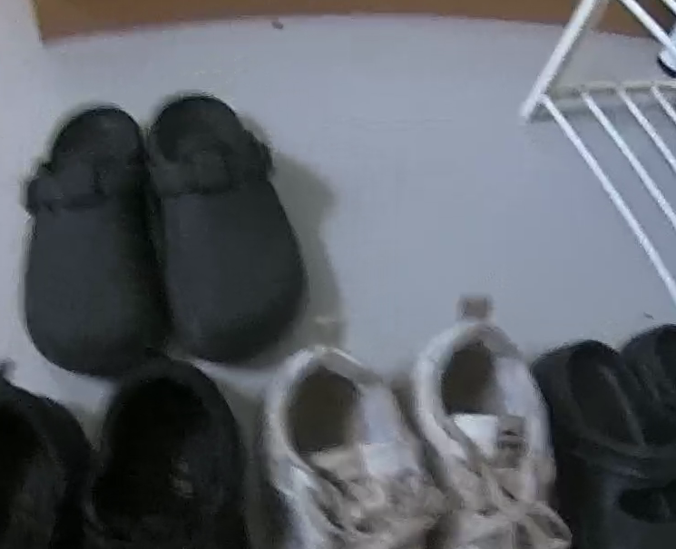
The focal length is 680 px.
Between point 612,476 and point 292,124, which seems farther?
point 292,124

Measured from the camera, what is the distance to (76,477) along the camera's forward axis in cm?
39.9

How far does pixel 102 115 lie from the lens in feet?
2.049

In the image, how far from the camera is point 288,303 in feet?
1.740

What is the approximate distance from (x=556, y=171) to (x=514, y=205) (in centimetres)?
8.5

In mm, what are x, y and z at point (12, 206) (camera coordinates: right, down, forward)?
(-317, -79, 601)

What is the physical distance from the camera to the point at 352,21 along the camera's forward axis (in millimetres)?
817

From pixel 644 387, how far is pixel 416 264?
232 millimetres

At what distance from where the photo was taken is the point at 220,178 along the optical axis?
1.733ft

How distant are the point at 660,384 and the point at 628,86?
462 millimetres

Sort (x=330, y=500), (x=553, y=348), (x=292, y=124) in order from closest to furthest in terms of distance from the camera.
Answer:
(x=330, y=500) → (x=553, y=348) → (x=292, y=124)

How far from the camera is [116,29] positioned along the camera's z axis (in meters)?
0.750

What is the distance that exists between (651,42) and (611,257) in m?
0.490

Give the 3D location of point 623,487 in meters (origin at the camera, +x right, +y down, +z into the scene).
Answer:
(0.215, 0.150, 0.443)

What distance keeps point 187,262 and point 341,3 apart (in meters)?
0.472

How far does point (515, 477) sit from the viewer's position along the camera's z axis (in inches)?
16.27

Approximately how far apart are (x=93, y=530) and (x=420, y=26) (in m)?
0.724

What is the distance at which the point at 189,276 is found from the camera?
19.96 inches

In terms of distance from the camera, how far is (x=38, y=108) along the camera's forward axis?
677 millimetres

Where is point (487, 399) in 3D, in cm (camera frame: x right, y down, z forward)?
(11.4, 9.3, 49.1)

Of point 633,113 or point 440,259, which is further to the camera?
point 633,113

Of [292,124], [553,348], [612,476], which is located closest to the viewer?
[612,476]

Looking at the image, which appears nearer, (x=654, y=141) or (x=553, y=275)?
(x=553, y=275)
